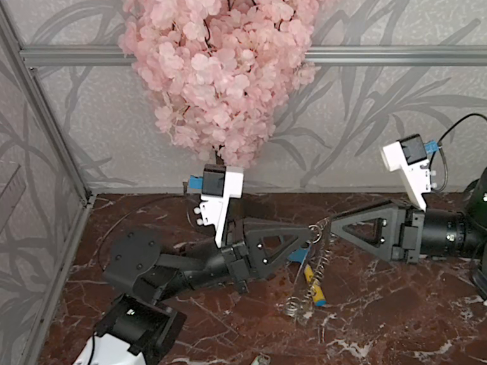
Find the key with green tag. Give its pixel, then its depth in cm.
(260, 362), 92.9 cm
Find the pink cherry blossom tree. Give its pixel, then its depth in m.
(218, 42), 0.763 m
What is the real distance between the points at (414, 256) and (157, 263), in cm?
28.3
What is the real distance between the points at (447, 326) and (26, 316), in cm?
91.2
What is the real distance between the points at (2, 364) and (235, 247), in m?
0.70
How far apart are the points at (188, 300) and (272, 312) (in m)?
0.19
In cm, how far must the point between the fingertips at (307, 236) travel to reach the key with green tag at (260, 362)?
44.4
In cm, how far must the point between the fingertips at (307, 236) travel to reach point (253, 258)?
7.2
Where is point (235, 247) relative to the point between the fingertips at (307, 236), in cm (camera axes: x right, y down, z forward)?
-8.3, 1.2, -5.1
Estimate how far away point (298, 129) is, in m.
1.13
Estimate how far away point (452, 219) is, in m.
0.55
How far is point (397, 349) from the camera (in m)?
0.95
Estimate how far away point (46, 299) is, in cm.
108.5
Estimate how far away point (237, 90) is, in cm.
69.0
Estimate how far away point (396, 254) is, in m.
0.54
